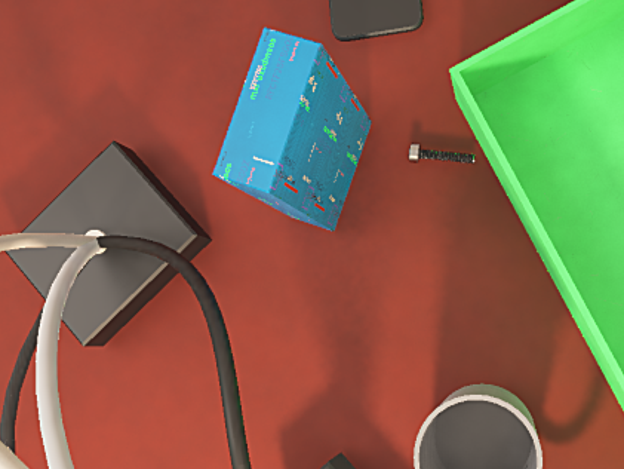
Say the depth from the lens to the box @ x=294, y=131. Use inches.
Its depth is about 18.7 in.
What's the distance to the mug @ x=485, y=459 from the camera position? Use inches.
It's about 23.1 in away.
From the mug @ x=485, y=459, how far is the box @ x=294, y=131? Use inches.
Best guess: 11.3 in.
